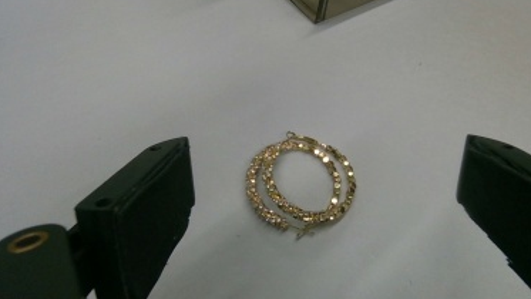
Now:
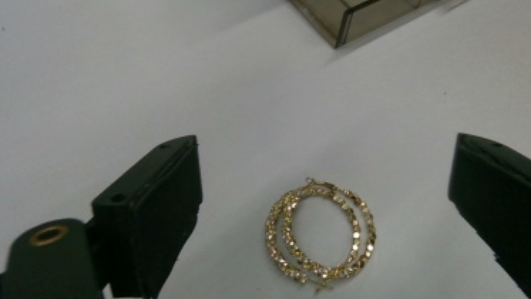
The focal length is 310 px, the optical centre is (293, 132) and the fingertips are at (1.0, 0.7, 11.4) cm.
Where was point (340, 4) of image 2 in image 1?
out of view
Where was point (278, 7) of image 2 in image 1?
out of view
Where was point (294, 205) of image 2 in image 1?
[275, 156]
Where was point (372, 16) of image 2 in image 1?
out of view
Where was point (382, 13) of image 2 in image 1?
out of view
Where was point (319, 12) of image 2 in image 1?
out of view
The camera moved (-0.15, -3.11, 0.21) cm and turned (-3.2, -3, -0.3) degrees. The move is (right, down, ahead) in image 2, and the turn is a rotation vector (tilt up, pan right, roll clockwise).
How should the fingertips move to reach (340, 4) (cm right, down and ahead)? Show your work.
Same point in image 1: out of view, so can't triangulate
Depth ~ 18.7 cm
Right of the camera = (x - centre x) * depth / focal length = (340 - 293) * 18.7 / 310 = 2.8 cm
Down from the camera = (y - centre y) * depth / focal length = (4 - 132) * 18.7 / 310 = -7.7 cm
Offset = (right, down, depth) - fingertips = (2.8, -7.7, 18.7) - (1.0, 0.7, 11.4) = (1.8, -8.4, 7.3) cm
Between the fingers? no
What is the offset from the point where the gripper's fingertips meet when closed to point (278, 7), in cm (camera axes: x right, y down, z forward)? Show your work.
Same point in image 1: out of view, so can't triangulate
Depth ~ 22.7 cm
Right of the camera = (x - centre x) * depth / focal length = (278 - 293) * 22.7 / 310 = -1.1 cm
Down from the camera = (y - centre y) * depth / focal length = (7 - 132) * 22.7 / 310 = -9.2 cm
Offset = (right, down, depth) - fingertips = (-1.1, -9.2, 22.7) - (1.0, 0.7, 11.4) = (-2.1, -9.9, 11.3) cm
Between the fingers? no
